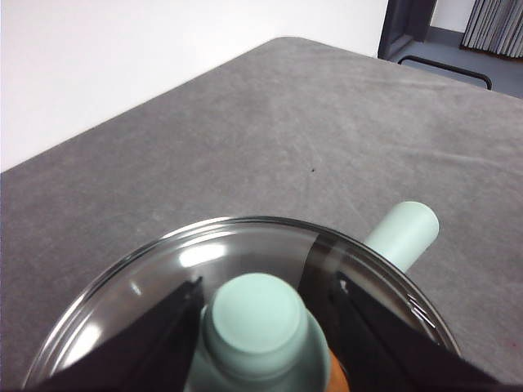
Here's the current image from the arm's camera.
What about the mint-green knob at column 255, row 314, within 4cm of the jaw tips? Yes
